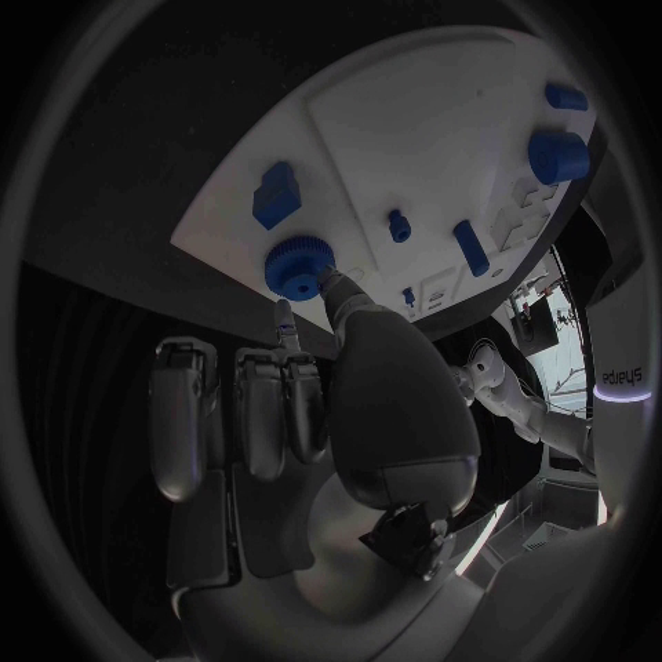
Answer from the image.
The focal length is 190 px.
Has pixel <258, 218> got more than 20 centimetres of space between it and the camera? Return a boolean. False
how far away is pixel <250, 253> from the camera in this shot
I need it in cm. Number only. 13
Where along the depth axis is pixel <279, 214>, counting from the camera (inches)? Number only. 3
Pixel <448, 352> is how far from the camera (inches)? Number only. 43
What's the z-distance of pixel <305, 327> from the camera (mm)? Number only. 294
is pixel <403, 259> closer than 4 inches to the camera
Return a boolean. False
